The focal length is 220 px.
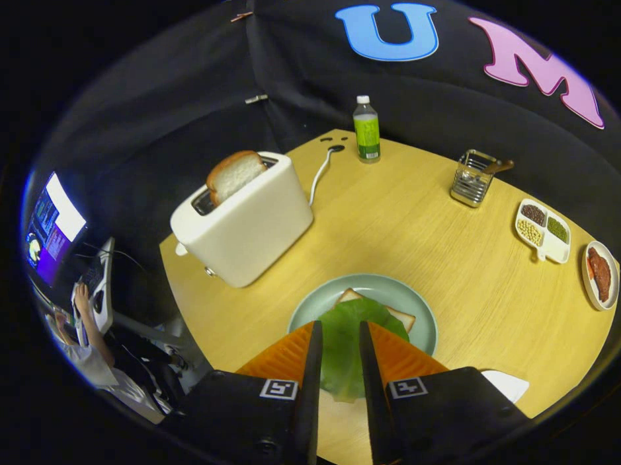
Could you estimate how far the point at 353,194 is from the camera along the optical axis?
0.49 m

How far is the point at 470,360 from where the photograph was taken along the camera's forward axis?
18.6 centimetres

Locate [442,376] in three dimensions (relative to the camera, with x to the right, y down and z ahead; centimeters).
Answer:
(5.0, 6.7, 5.6)

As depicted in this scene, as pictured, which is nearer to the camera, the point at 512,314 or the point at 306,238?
the point at 512,314

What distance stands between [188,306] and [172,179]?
65.4cm

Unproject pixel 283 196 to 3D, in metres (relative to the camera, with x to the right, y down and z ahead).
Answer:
(-0.045, -0.067, 0.346)

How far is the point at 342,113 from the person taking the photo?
28.63 inches

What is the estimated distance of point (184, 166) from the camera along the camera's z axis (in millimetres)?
772

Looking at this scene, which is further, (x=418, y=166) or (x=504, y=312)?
(x=418, y=166)

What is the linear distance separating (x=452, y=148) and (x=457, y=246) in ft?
1.32

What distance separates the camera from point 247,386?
6.2cm

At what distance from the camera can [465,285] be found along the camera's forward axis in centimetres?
27.0

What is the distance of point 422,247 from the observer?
345mm

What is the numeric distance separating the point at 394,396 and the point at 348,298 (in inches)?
9.37

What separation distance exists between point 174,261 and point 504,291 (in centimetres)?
74.3

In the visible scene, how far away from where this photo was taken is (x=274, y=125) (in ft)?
3.07

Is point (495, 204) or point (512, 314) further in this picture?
point (495, 204)

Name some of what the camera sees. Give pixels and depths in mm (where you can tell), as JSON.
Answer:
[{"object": "lit screen", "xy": [53, 226]}, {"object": "white toaster", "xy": [245, 226], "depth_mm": 316}, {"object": "oval dish", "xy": [600, 276]}, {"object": "pale green plate", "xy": [420, 302], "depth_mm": 250}, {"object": "person", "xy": [88, 352]}, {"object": "white tray", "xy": [506, 385]}]
